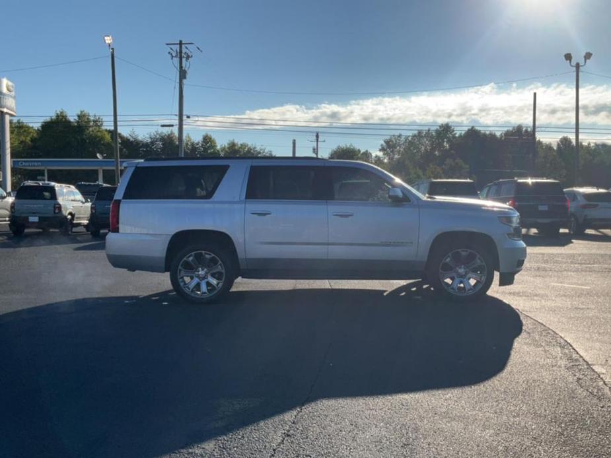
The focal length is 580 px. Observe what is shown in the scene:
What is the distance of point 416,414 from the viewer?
450 cm

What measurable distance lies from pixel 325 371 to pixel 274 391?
2.18ft

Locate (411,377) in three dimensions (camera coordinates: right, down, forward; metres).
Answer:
(0.97, 1.36, 5.34)

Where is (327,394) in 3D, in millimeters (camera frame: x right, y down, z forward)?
(189, 1396, 4922)

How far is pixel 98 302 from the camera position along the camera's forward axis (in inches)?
340

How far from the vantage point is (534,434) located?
13.6 feet

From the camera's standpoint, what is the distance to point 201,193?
8516mm

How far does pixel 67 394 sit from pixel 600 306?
7.16 metres

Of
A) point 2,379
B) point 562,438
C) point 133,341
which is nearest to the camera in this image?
point 562,438

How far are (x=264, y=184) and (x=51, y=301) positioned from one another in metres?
3.63

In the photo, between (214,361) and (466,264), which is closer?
(214,361)

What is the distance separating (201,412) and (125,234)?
4564 millimetres

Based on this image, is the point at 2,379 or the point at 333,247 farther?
the point at 333,247

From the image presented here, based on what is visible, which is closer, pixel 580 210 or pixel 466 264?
pixel 466 264

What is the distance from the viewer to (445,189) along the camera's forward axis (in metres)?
18.7

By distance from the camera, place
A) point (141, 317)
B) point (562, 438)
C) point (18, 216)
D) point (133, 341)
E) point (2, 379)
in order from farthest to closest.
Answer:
point (18, 216), point (141, 317), point (133, 341), point (2, 379), point (562, 438)

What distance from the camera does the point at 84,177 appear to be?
7444 centimetres

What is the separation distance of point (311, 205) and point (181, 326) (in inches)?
99.0

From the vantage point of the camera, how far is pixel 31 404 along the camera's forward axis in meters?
4.72

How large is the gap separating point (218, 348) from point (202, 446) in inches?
91.5

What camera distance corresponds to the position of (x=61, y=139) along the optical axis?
243 feet

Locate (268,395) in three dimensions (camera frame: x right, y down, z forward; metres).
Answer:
(-0.31, 1.40, 4.90)

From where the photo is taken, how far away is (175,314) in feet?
26.0
